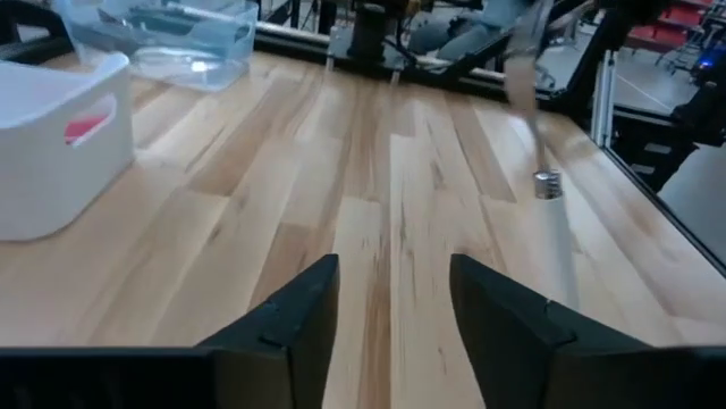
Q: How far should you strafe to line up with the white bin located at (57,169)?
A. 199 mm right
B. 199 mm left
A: B.
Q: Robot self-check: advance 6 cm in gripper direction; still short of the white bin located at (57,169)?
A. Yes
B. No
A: A.
